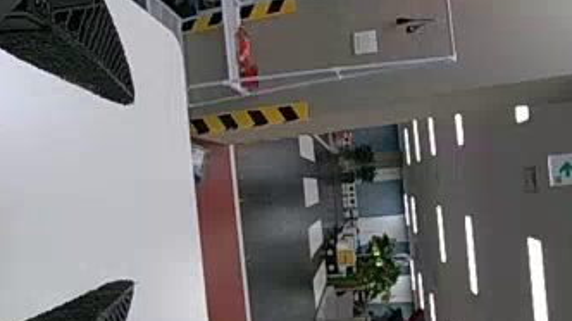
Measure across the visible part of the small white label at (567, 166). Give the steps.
Physical size ≈ 22.7 cm
Endpoints: (566, 153), (570, 184)
Apparent size = √((570 − 566)² + (184 − 153)²) = 31 px
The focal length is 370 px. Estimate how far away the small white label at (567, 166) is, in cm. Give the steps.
Depth = focal length × physical size / apparent size = 370 × 22.7 / 31 = 270.9 cm
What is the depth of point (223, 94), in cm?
226.2
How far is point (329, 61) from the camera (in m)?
2.149
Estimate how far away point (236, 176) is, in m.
3.311
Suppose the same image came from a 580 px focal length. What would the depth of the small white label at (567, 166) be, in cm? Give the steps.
Depth = focal length × physical size / apparent size = 580 × 22.7 / 31 = 424.7 cm
